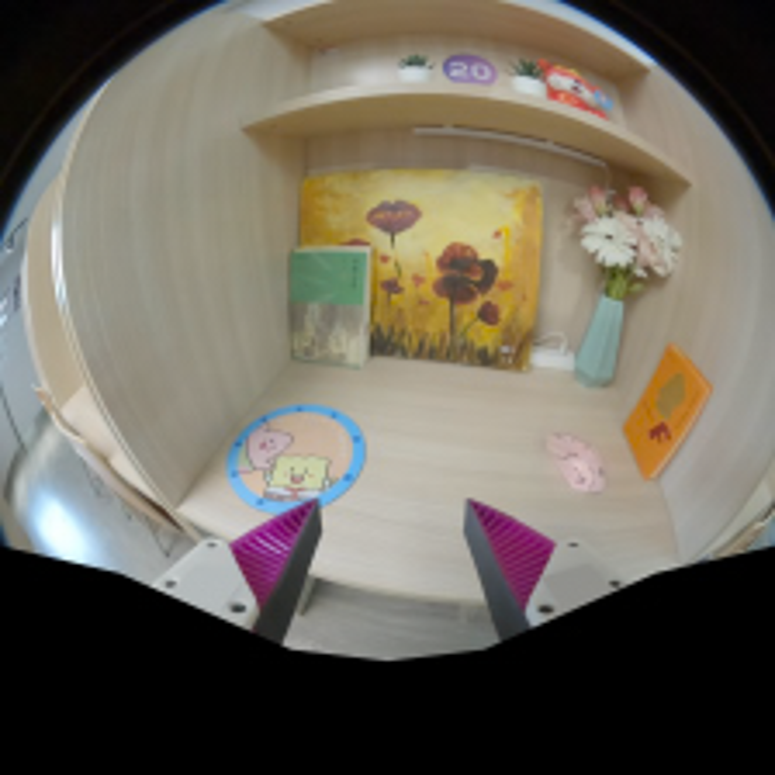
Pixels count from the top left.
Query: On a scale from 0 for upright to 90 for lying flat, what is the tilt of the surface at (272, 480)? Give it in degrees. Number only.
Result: 90
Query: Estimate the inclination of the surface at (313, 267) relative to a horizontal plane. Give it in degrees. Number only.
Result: 77
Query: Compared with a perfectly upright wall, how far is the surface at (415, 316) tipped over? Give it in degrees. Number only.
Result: 12
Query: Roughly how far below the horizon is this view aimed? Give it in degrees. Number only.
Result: 36
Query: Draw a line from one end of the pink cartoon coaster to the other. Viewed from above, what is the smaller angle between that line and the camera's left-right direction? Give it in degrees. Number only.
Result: 68
